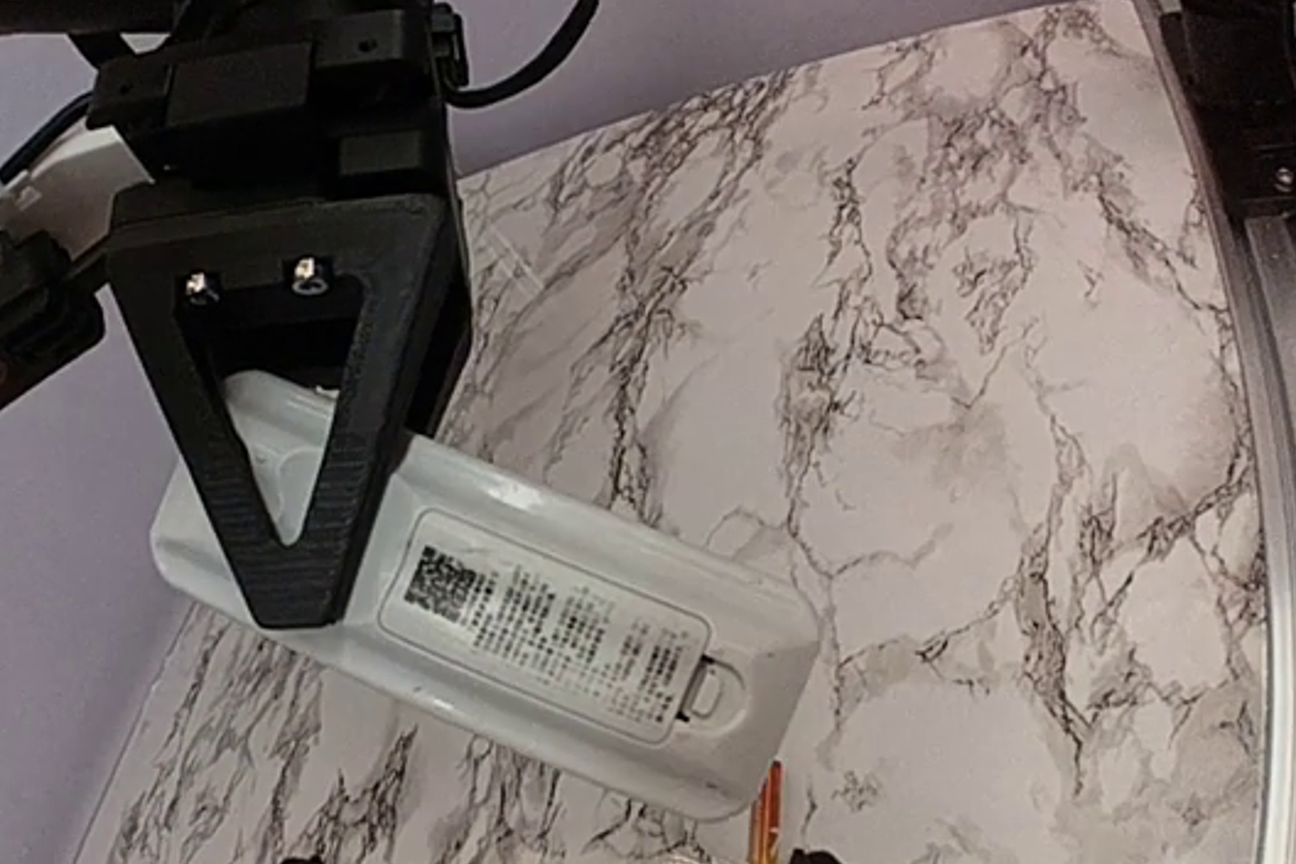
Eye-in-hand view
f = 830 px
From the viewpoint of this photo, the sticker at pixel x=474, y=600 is 15 cm away.
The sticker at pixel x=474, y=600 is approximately 2 cm in width.
